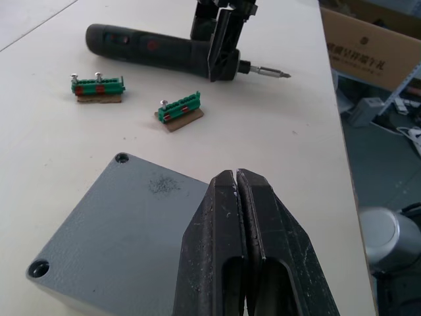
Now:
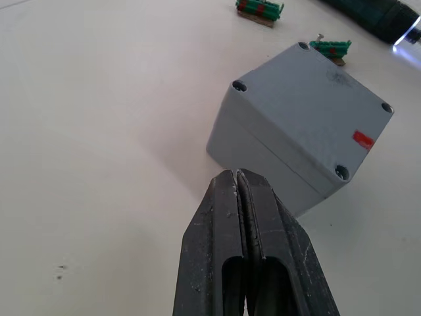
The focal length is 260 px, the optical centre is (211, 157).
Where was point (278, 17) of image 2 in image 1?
[123, 89]
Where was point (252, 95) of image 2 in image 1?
[58, 270]
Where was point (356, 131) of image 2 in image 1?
hidden
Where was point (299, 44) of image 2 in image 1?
[116, 159]
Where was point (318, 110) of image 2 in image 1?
[140, 248]
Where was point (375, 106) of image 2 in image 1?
hidden
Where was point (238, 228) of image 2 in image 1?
on the gripper
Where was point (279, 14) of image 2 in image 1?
[122, 86]
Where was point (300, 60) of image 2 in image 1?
[118, 181]
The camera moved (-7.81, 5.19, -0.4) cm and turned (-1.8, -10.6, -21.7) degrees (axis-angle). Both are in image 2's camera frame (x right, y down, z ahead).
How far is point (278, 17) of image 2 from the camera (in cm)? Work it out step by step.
Same point in image 1: (123, 89)
Lens distortion: small
With the camera's turn undone = (123, 89) rotated by (1.8, 10.6, 21.7) degrees = (204, 65)
Disparity in x = 204 - 278 = -74 px
Pixels from centre = 204 - 211 = -7 px
Depth = (focal length · move right - pixels from centre · move ahead) / disparity = (260 · (-7.81) - (-7) · (-0.4)) / (-74) = (-2030.6 - 2.8) / (-74) = -2033.4 / (-74) = 27.5 cm
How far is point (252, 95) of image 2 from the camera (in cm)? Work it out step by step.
Same point in image 1: (58, 270)
Lens distortion: small
With the camera's turn undone = (58, 270) rotated by (1.8, 10.6, 21.7) degrees = (92, 201)
Disparity in x = 92 - 252 = -160 px
Pixels from centre = 92 - 211 = -119 px
Depth = (focal length · move right - pixels from centre · move ahead) / disparity = (260 · (-7.81) - (-119) · (-0.4)) / (-160) = (-2030.6 - 47.6) / (-160) = -2078.2 / (-160) = 13.0 cm
